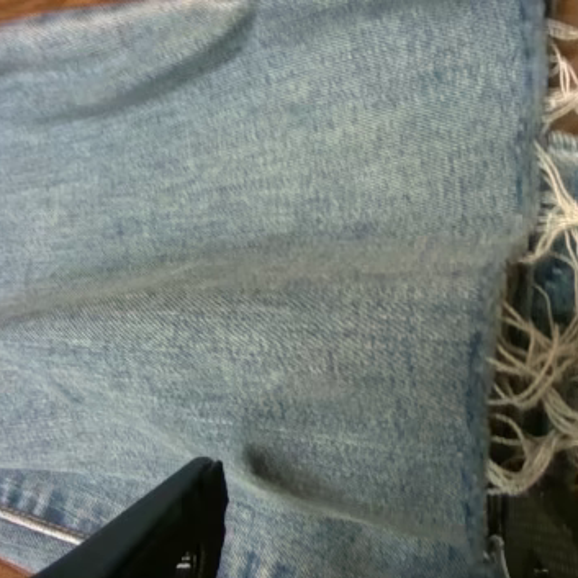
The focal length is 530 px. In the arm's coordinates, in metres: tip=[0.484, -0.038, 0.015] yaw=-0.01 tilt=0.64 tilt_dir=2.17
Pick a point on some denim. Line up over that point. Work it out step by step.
Denim: at (192, 195)
Where the gripper would land: (360, 487)
Error right in the picture ≈ -0.055 m
Error up in the picture ≈ 0.063 m
Picture right, in the arm's axes = (cos(yaw), sin(yaw)) = (cos(-0.01), sin(-0.01)) = (1.000, -0.010)
Picture up, in the arm's axes = (-sin(yaw), cos(yaw)) = (0.010, 1.000)
Move = error right · picture right + error up · picture up = -0.055 · (1.000, -0.010) + 0.063 · (0.010, 1.000) = (-0.054, 0.064) m
Target = tip + move = (0.484, -0.038) + (-0.054, 0.064) = (0.430, 0.026) m
Length of the move = √((-0.054)² + 0.064²) = 0.084 m
Lined up before the move (within 0.02 m)? 0.084 ≥ 0.02, so no
